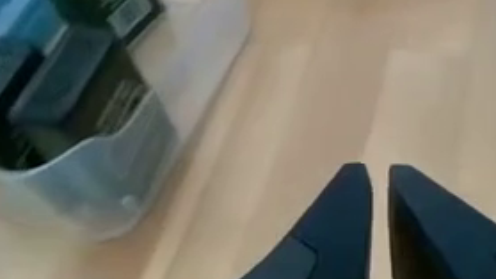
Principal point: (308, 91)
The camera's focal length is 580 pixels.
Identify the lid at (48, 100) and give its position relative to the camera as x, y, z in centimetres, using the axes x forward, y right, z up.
(24.9, -11.3, -0.4)

